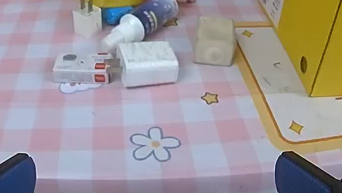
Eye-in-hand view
How far should the jaws open to grab the beige block near x=215, y=42? Answer in a sentence.
The real-world width of the beige block near x=215, y=42 is close to 0.042 meters.
depth of the small packet near x=83, y=69
Answer in a sentence.
The camera sees the small packet near x=83, y=69 at a depth of 0.349 meters.
Estimate the distance that separates the beige block near x=215, y=42 and the blue bottle near x=145, y=19. Answer in a sentence.
A straight line from the beige block near x=215, y=42 to the blue bottle near x=145, y=19 would be 0.081 meters long.
